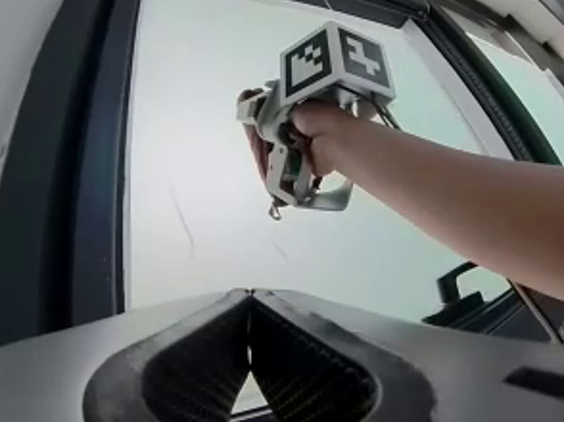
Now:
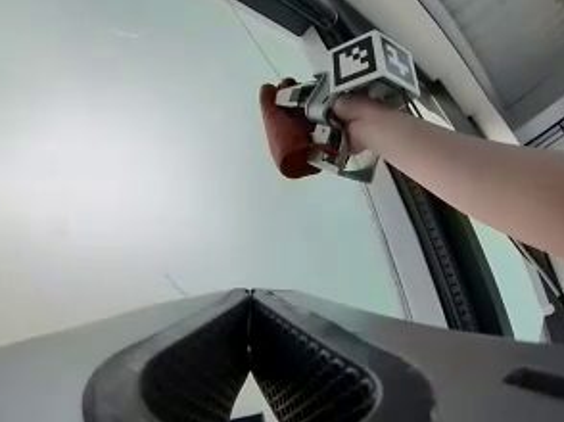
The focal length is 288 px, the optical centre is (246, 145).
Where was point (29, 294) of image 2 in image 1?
[367, 260]
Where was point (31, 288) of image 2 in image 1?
[366, 257]
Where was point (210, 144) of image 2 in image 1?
hidden
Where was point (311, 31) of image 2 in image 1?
[405, 19]
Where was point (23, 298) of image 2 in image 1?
[366, 262]
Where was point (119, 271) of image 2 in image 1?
[394, 236]
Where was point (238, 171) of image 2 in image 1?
hidden
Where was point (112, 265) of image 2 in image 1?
[390, 234]
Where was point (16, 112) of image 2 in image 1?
hidden
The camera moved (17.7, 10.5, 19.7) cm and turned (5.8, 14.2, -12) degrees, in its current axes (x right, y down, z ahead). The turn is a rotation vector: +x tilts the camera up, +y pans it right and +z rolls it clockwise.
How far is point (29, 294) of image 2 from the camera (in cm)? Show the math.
Same point in image 1: (367, 260)
Lens distortion: too large to triangulate
Depth by eye: about 15.4 cm
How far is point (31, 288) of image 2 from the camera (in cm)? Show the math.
Same point in image 1: (366, 257)
Lens distortion: too large to triangulate
Depth by eye: about 15.7 cm
